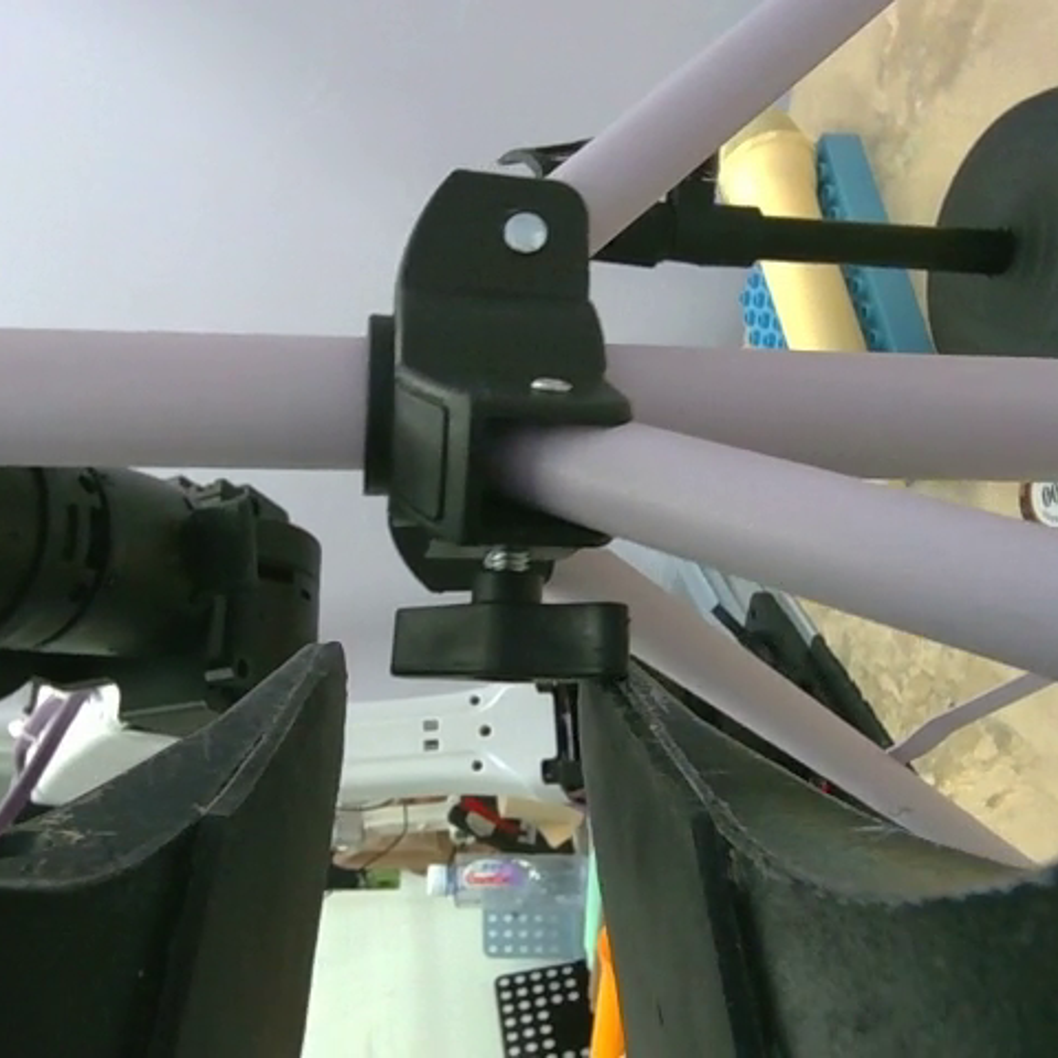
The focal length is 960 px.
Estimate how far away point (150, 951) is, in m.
0.064
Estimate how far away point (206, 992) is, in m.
0.077
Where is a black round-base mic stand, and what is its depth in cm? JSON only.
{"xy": [1056, 219], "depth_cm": 32.9}
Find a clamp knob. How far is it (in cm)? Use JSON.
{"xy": [510, 642], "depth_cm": 12.4}
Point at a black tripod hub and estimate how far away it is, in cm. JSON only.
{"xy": [494, 373], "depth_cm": 11.5}
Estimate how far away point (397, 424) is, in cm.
11.9
